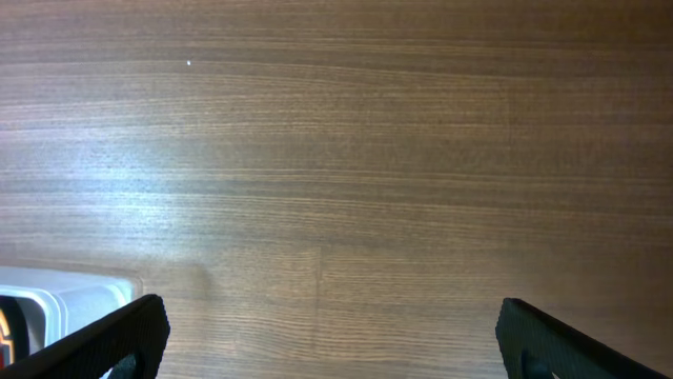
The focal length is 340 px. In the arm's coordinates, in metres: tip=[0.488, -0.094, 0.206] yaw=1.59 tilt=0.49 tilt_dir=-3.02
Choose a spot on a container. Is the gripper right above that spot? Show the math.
Container: at (63, 290)
Going straight down, the gripper lands at: (347, 242)
Gap right in the image: about -0.278 m
Gap up in the image: about -0.051 m
Image right, in the arm's axes = (cos(yaw), sin(yaw)) = (cos(1.59), sin(1.59)) = (-0.019, 1.000)
Image up, in the arm's axes = (-sin(yaw), cos(yaw)) = (-1.000, -0.019)
Move = gap right * image right + gap up * image up = -0.278 * (-0.019, 1.000) + (-0.051) * (-1.000, -0.019) = (0.056, -0.277) m
Goal = tip + move = (0.488, -0.094) + (0.056, -0.277) = (0.544, -0.371) m
Distance to move = sqrt(0.056^2 + (-0.277)^2) = 0.283 m
Lined up (within 0.02 m)? 0.283 >= 0.02, so no
